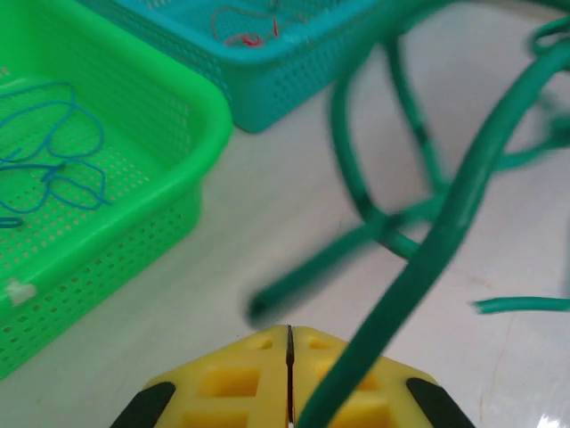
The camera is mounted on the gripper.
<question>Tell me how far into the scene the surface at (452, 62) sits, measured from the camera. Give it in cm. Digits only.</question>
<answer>41.7</answer>
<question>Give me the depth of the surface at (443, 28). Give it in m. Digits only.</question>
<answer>0.465</answer>
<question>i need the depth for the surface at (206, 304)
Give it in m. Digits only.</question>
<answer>0.240</answer>
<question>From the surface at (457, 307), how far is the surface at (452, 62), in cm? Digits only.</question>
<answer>31.4</answer>
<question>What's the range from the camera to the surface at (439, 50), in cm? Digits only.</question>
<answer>43.3</answer>
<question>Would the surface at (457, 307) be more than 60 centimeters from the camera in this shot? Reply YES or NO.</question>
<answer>NO</answer>
